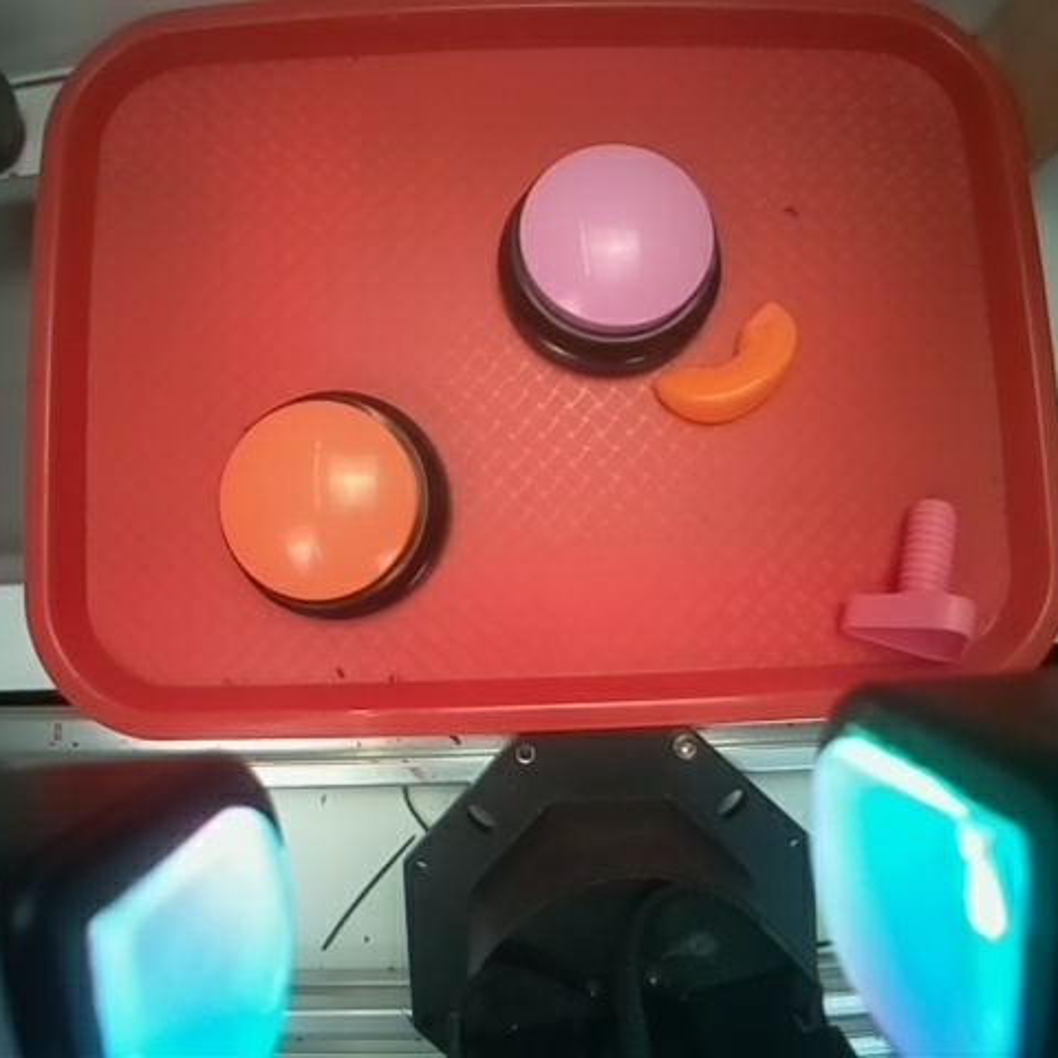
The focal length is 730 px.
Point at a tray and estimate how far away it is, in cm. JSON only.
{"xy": [150, 199], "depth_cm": 29.1}
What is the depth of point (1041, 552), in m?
0.279
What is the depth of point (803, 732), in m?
0.279
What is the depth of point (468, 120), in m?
0.294
